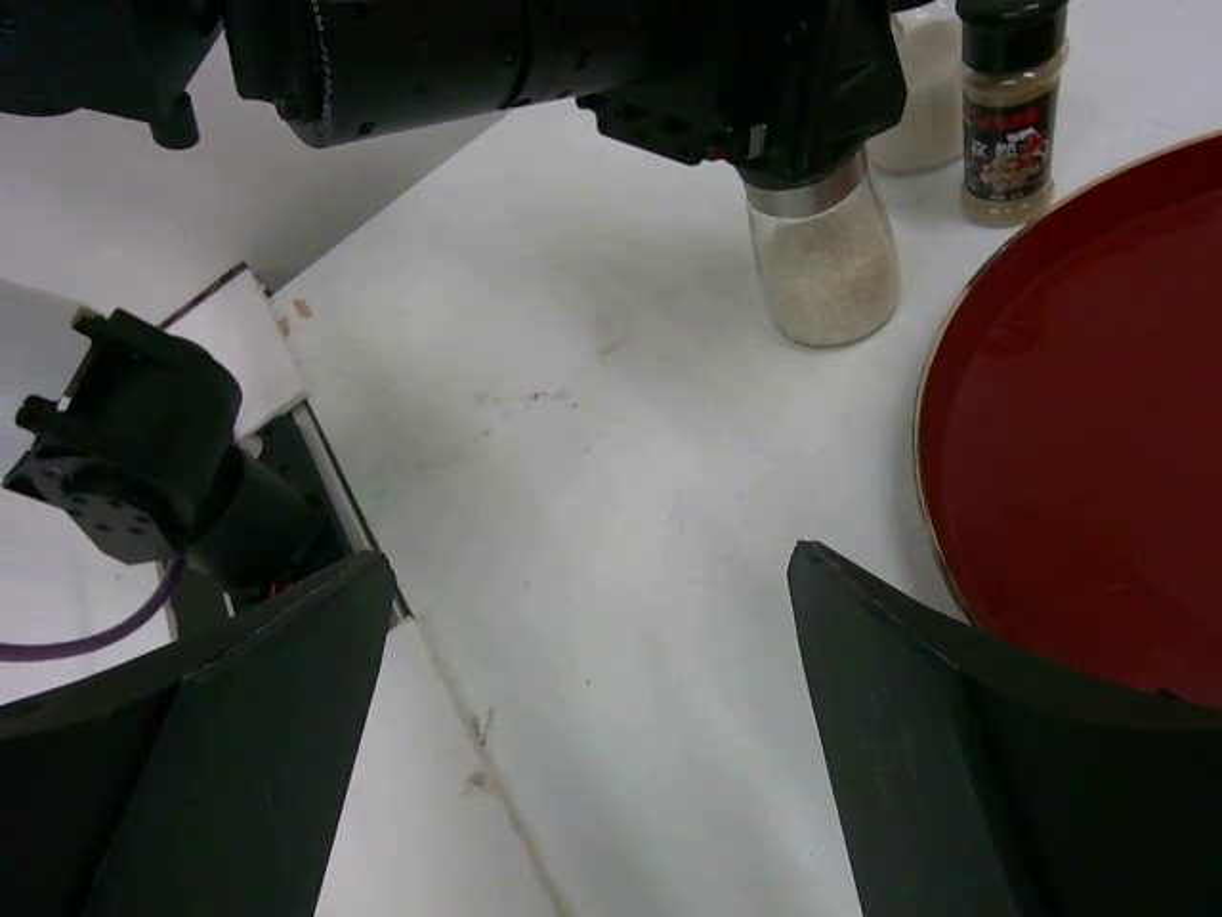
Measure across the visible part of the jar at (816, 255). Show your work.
Real size ≈ 5.9 cm
Endpoints: (757, 268), (893, 239)
Apparent size = √((893 − 757)² + (268 − 239)²) = 139 px
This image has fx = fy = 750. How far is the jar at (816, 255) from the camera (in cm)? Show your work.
Distance = focal length × real size / apparent size = 750 × 5.9 / 139 = 31.8 cm
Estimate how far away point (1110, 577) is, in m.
0.255
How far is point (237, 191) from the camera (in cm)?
58.8
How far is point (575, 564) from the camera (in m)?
0.345
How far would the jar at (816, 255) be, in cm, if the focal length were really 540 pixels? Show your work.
Distance = focal length × real size / apparent size = 540 × 5.9 / 139 = 22.9 cm
